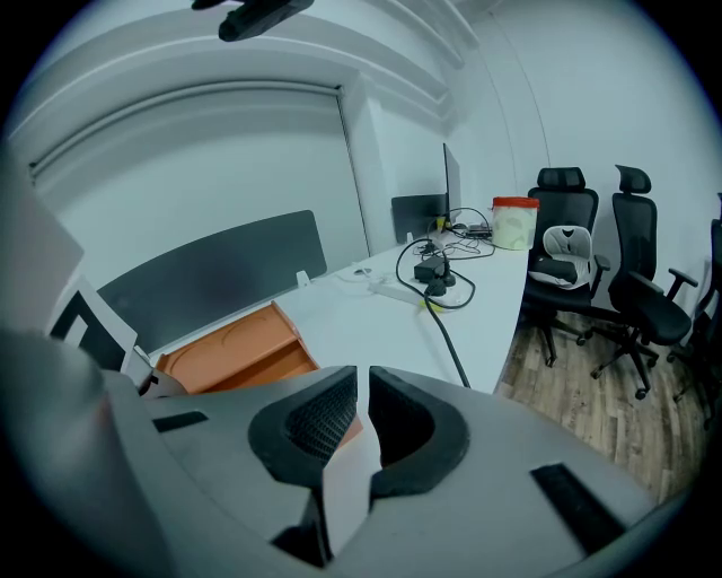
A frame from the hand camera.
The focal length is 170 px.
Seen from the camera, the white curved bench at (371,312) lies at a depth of 365 millimetres.
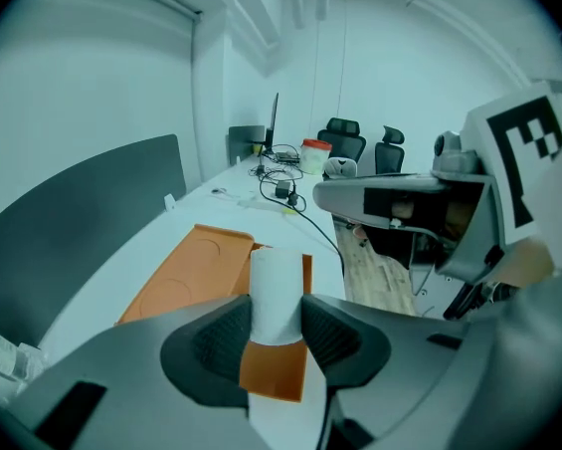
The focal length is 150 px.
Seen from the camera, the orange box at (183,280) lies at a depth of 208 millimetres.
